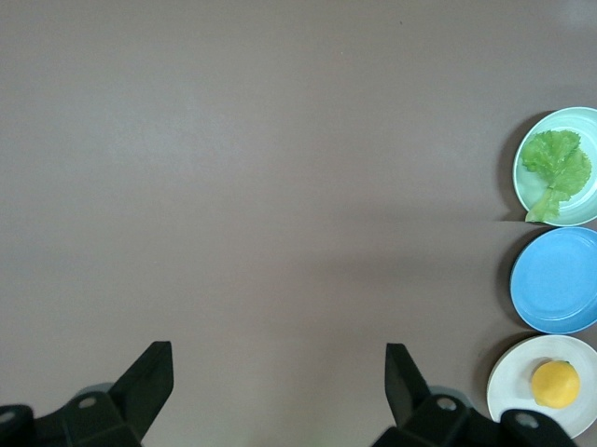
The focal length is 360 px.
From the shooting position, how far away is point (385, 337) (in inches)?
26.21

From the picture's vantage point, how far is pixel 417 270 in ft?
2.12

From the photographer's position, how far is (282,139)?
0.60 m

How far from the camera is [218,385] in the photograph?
67.2cm

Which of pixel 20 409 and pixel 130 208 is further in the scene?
pixel 130 208

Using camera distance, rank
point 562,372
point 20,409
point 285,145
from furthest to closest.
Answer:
point 562,372 > point 285,145 > point 20,409

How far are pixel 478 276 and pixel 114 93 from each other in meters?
0.70

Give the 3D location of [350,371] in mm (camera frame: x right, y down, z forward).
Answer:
(91, 269, 675)

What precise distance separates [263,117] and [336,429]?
0.59 meters

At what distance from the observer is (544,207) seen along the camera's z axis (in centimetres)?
61.4

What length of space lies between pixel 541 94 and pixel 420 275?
368 millimetres

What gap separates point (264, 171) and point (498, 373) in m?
0.57

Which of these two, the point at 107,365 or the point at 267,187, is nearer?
the point at 267,187

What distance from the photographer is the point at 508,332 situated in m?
0.67

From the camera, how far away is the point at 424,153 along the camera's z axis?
615mm

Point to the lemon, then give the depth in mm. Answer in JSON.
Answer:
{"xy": [556, 383], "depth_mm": 643}

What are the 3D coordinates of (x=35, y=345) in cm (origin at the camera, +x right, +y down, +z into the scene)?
(-48.1, 21.3, 64.9)

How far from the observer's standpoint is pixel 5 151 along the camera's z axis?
1.950ft
